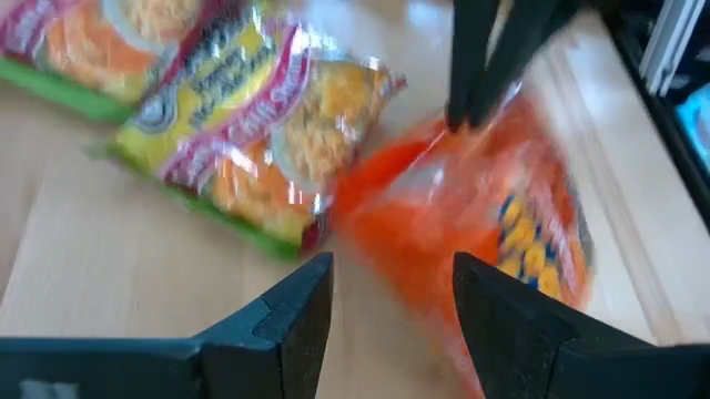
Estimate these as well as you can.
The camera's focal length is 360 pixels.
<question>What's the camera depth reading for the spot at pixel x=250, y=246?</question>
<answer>Around 17.5cm.</answer>
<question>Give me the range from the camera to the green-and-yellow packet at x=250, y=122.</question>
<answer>17.0cm.</answer>
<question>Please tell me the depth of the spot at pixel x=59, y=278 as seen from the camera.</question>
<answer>Its depth is about 14.9cm.</answer>
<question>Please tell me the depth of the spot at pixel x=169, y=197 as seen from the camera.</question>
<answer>About 17.4cm.</answer>
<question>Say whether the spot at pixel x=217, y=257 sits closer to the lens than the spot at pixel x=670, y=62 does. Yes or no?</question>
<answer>Yes.</answer>
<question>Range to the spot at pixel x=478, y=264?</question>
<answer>9.5cm.</answer>
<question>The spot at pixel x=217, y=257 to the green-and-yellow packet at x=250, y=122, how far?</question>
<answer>Roughly 6.6cm.</answer>
